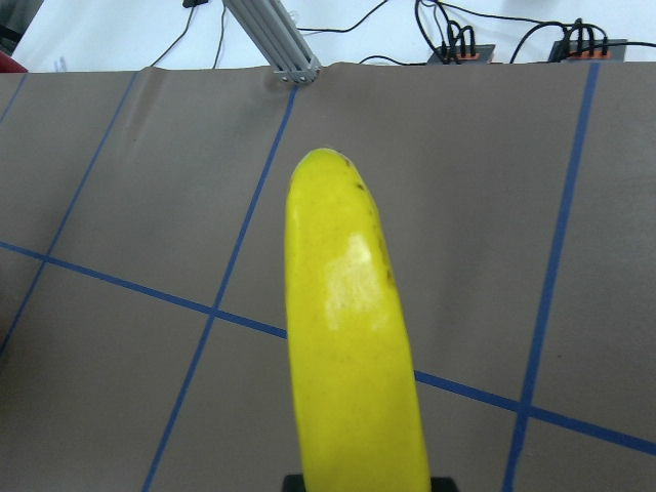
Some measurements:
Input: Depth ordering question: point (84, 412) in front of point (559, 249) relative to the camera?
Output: no
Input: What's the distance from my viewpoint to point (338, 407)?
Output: 127 millimeters
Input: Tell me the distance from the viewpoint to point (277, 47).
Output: 669 millimeters
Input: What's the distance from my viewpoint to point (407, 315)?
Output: 526 millimeters
